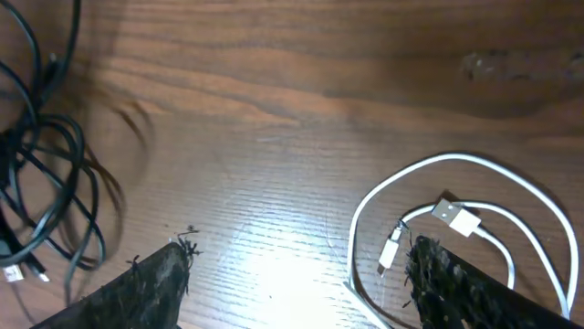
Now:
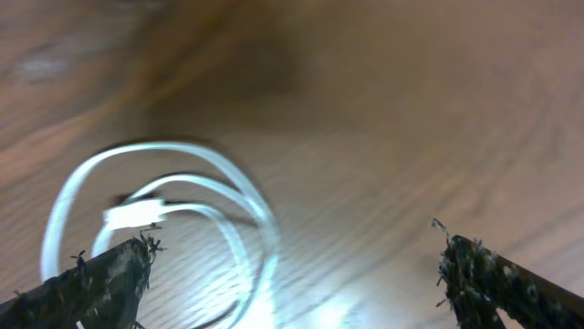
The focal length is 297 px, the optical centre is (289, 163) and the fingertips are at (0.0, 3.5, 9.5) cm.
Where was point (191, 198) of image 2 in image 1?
[501, 237]
